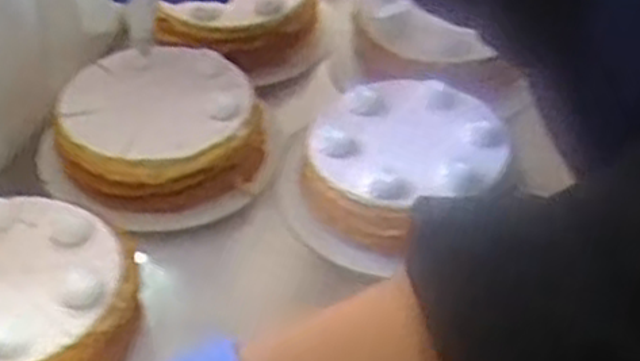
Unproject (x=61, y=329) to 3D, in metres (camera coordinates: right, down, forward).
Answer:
(-0.169, 0.097, 0.620)

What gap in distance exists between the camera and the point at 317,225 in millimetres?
745

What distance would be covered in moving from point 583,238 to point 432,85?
519 millimetres

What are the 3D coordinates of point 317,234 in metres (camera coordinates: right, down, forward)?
(-0.002, 0.043, 0.745)

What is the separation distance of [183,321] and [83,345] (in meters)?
0.168

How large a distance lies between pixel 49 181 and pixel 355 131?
271 millimetres

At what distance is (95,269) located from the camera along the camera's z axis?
0.652 m

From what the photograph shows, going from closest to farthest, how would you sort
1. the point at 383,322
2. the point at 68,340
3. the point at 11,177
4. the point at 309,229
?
1. the point at 383,322
2. the point at 68,340
3. the point at 309,229
4. the point at 11,177

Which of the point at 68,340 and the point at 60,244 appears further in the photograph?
the point at 60,244

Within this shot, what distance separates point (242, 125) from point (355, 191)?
131 millimetres

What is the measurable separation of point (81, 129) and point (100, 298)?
0.189 m

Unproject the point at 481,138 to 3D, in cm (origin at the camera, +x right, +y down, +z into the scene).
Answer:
(13.1, -3.4, 76.8)

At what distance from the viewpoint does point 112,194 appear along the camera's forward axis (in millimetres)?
785

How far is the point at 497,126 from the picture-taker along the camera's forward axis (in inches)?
30.77

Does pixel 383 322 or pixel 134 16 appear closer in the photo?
pixel 383 322

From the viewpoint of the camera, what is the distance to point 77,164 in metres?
0.775

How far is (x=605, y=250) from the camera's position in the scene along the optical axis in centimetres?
28.1

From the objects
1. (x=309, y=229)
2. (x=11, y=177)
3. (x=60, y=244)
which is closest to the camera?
(x=60, y=244)

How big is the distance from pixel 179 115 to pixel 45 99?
16.0 cm

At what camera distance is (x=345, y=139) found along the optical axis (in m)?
0.754

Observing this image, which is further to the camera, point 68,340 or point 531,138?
point 531,138

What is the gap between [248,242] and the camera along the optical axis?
82.9 centimetres

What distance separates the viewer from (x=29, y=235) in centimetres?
68.6
